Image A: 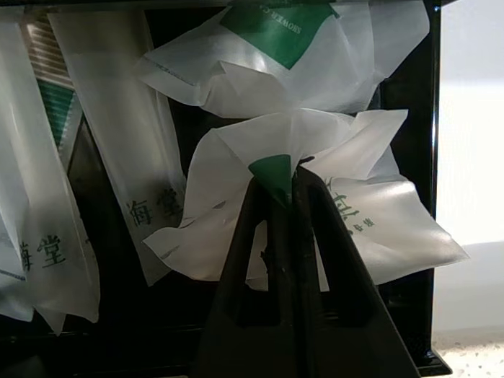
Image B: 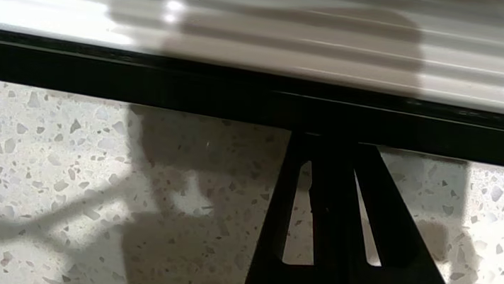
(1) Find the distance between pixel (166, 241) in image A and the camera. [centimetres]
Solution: approximately 15 centimetres
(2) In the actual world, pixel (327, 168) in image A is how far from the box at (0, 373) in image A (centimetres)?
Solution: approximately 14 centimetres
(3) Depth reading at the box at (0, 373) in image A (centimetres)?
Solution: approximately 16 centimetres
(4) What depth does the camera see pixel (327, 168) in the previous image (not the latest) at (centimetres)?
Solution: approximately 15 centimetres
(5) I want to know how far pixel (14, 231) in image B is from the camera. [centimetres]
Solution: approximately 18 centimetres
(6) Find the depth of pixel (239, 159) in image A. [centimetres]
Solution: approximately 14 centimetres
